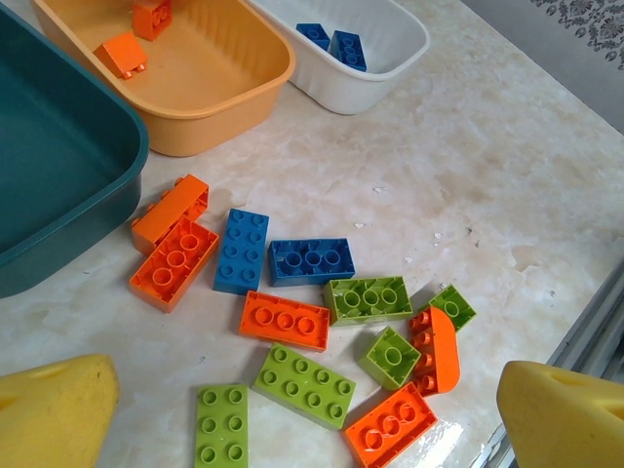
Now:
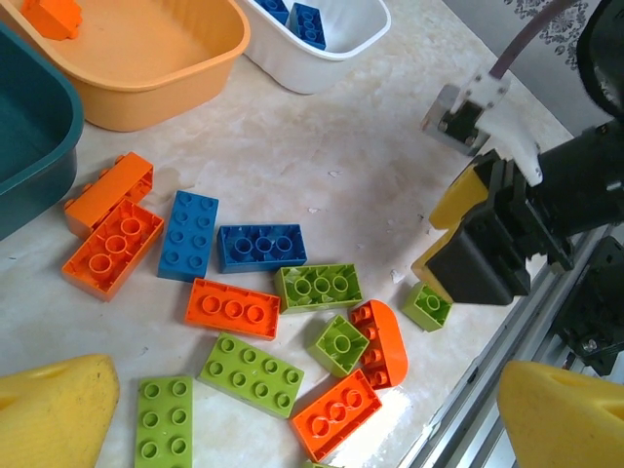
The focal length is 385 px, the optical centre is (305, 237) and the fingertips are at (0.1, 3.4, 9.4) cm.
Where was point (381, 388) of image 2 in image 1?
[428, 394]
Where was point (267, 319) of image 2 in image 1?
[318, 330]
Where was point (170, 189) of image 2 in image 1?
[223, 208]
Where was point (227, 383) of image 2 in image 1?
[281, 392]
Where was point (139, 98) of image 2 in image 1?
[196, 125]
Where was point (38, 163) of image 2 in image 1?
[109, 187]
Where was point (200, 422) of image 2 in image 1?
[255, 430]
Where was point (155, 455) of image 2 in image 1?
[214, 459]
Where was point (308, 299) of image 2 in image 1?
[357, 312]
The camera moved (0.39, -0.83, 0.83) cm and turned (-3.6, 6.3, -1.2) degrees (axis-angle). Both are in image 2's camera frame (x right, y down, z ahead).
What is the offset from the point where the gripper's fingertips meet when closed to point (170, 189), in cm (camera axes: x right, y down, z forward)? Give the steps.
In image 1: (223, 208)
Lens distortion: small
With the camera's turn undone = (223, 208) rotated by (3.6, -6.3, 1.2) degrees = (178, 180)
Disparity in y = 180 - 189 = -9 px, too small to triangulate
Depth ≈ 30.6 cm
Right of the camera = (x - centre x) × depth / focal length = (170 - 305) × 30.6 / 385 = -10.7 cm
Down from the camera = (y - centre y) × depth / focal length = (189 - 237) × 30.6 / 385 = -3.8 cm
From the fingertips = (right, down, depth) - fingertips = (-10.7, -3.8, 30.6) - (0.1, 3.4, 9.4) = (-10.8, -7.2, 21.2) cm
Is that point where the fingertips would close? no
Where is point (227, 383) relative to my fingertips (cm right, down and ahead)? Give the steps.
In image 1: (281, 392)
Lens distortion: small
With the camera's turn undone = (281, 392) rotated by (3.6, -6.3, 1.2) degrees = (236, 365)
Disparity in y = 365 - 383 = -18 px
Pixels from centre = 365 - 237 = 128 px
Depth = (focal length × move down - pixels from centre × move ahead) / disparity = (385 × (-0.83) - 128 × 0.83) / (-18) = (-319.55 - 106.24) / (-18) = -425.79 / (-18) = 23.7 cm
Right of the camera = (x - centre x) × depth / focal length = (227 - 305) × 23.7 / 385 = -4.8 cm
Down from the camera = (y - centre y) × depth / focal length = (383 - 237) × 23.7 / 385 = 9.0 cm
From the fingertips = (right, down, depth) - fingertips = (-4.8, 9.0, 23.7) - (0.1, 3.4, 9.4) = (-4.9, 5.6, 14.3) cm
Is that point where the fingertips would close? no
